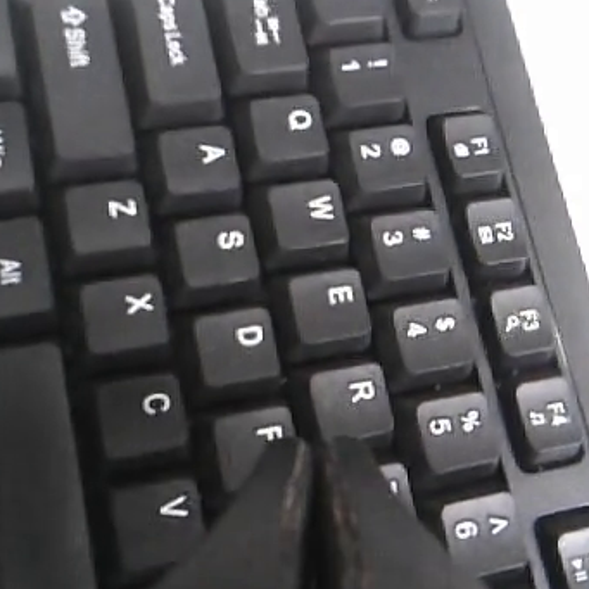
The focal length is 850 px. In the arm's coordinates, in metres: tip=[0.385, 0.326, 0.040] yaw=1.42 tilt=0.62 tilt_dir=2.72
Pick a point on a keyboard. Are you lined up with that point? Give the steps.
Keyboard: at (11, 272)
Where the gripper would land if lowered straight down: (276, 535)
Gap right in the picture ≈ -0.049 m
Gap up in the picture ≈ 0.046 m
Picture right, in the arm's axes = (cos(yaw), sin(yaw)) = (cos(1.42), sin(1.42)) = (0.150, 0.989)
Picture up, in the arm's axes = (-sin(yaw), cos(yaw)) = (-0.989, 0.150)
Move = gap right × picture right + gap up × picture up = -0.049 × (0.150, 0.989) + 0.046 × (-0.989, 0.150) = (-0.053, -0.042) m
Target = tip + move = (0.385, 0.326) + (-0.053, -0.042) = (0.332, 0.284) m
Distance to move = √((-0.053)² + (-0.042)²) = 0.068 m
Lined up (within 0.02 m)? 0.068 ≥ 0.02, so no
